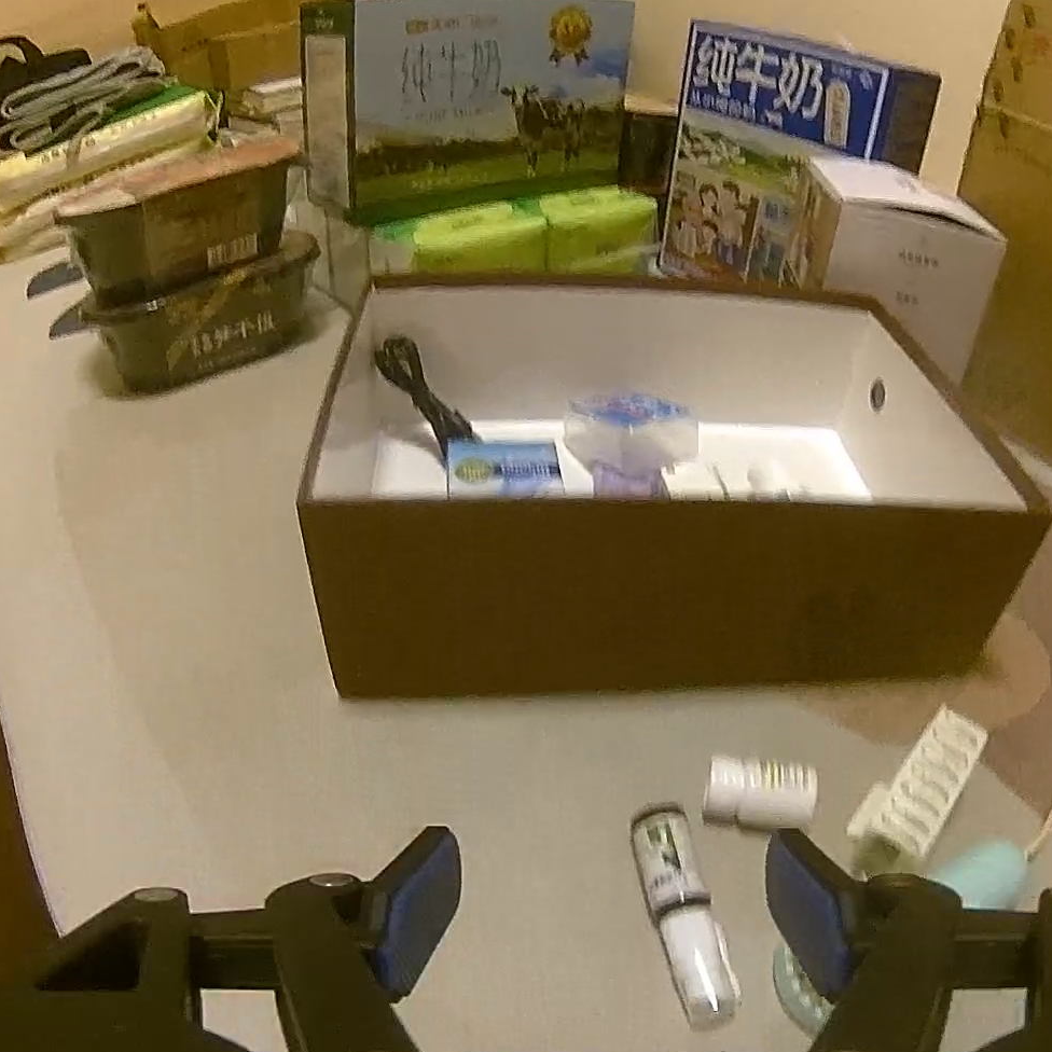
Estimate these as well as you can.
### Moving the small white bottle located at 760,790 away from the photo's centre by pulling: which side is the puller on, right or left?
right

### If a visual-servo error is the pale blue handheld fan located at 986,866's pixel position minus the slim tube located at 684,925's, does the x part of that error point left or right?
right

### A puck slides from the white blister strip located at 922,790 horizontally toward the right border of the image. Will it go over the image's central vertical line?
no

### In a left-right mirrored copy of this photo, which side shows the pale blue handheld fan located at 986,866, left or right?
left

